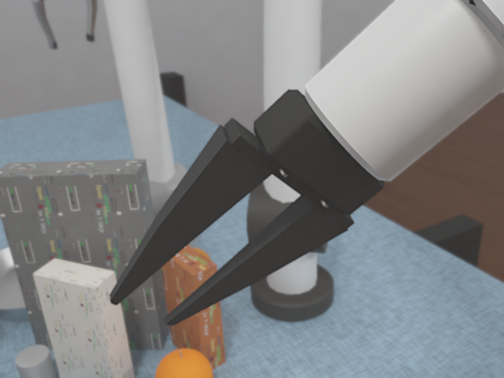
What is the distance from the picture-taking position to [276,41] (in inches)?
27.86

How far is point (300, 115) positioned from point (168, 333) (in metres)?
0.641

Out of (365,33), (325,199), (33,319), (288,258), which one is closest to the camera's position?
(365,33)

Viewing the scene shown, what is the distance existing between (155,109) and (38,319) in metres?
0.389

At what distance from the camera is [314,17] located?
704 mm

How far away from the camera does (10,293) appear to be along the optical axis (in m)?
0.909

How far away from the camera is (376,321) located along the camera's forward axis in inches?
31.26

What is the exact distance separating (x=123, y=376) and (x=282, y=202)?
0.323 m

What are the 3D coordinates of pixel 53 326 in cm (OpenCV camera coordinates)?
(-25.9, 17.9, 66.6)

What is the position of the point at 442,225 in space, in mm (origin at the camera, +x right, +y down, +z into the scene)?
(696, 134, 1867)

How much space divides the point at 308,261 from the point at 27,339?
45.3 centimetres

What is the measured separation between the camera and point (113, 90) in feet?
11.950

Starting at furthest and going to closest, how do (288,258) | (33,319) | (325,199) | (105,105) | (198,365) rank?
(105,105), (33,319), (198,365), (288,258), (325,199)

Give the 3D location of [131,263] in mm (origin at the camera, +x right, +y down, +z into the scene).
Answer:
(-63, 39, 268)

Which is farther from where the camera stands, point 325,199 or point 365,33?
point 325,199

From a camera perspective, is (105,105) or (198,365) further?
(105,105)

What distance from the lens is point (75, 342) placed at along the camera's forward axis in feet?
2.163

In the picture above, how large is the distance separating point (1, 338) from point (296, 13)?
2.174 feet

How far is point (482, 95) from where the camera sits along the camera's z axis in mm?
215

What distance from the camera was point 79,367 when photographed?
0.679 m

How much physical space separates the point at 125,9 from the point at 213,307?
0.501m

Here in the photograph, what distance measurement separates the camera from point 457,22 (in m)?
0.201
